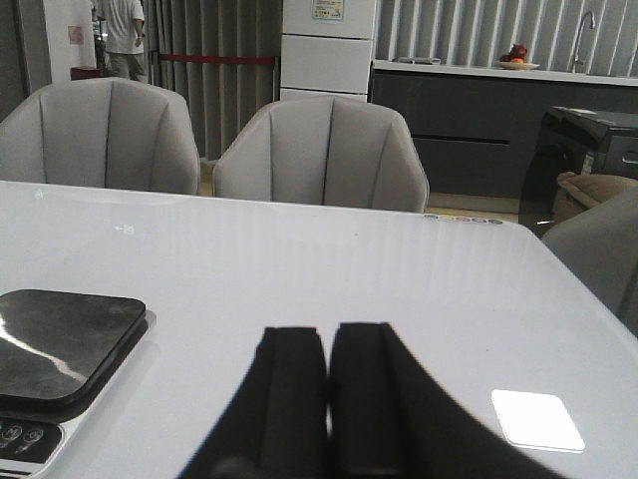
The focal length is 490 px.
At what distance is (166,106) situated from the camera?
115.4cm

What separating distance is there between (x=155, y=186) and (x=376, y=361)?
1.124 m

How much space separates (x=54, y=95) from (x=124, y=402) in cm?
99.3

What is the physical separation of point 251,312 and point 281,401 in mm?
457

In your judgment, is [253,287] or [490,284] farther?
[490,284]

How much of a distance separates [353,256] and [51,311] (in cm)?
38.7

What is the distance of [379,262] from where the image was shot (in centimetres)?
68.3

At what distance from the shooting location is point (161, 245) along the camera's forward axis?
27.07 inches

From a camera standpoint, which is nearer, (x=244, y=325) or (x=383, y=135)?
(x=244, y=325)

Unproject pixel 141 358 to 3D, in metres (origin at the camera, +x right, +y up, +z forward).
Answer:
(-0.158, -0.118, 0.446)

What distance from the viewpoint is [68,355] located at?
14.94 inches

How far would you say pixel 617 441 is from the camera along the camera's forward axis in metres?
0.391

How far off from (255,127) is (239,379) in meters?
0.807

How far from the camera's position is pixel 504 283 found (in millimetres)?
648

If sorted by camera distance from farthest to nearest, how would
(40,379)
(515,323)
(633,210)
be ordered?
(633,210), (515,323), (40,379)

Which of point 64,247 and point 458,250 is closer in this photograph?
point 64,247

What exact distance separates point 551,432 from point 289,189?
87.0cm

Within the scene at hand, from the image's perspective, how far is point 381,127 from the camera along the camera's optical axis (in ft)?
3.734

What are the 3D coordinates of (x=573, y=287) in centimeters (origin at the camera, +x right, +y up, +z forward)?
(33.8, -7.8, 64.9)

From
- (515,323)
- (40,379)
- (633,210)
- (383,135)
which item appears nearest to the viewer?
(40,379)

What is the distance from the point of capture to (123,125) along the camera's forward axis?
46.41 inches

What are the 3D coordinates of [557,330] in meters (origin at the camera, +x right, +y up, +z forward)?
(0.266, -0.113, 0.545)

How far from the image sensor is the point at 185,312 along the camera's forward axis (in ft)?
1.721
